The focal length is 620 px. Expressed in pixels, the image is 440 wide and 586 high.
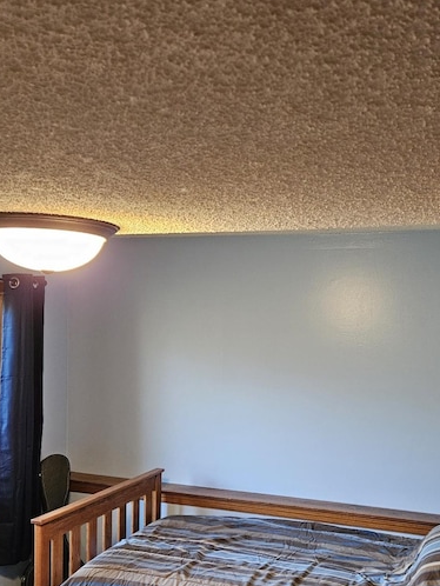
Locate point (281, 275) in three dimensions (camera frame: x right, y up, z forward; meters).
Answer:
(0.36, 0.09, 3.56)

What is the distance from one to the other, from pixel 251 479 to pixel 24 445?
1275 mm

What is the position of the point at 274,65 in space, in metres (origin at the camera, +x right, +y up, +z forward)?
(0.04, 0.16, 0.45)

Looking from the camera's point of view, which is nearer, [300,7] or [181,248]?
[300,7]

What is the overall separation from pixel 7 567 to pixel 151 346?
4.83ft

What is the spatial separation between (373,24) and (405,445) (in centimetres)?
314

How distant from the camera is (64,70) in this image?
47 centimetres

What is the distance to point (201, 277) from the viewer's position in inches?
149

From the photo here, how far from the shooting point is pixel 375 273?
3339mm

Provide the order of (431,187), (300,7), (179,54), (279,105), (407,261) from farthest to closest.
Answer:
1. (407,261)
2. (431,187)
3. (279,105)
4. (179,54)
5. (300,7)

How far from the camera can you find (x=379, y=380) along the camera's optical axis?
3.30 metres

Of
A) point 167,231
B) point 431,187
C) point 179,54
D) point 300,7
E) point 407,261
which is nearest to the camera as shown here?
point 300,7

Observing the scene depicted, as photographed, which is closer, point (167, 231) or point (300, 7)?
point (300, 7)

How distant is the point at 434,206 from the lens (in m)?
1.04

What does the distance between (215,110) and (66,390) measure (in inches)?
145

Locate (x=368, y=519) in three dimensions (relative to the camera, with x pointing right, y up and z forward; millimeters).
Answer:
(785, -1196, 3150)

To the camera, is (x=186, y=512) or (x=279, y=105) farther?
(x=186, y=512)

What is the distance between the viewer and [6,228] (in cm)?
124

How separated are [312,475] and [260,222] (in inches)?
96.8

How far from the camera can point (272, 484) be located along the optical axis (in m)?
3.52

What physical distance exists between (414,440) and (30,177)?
9.29 feet

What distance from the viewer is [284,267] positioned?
3555mm

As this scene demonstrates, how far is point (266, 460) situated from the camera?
3.55m
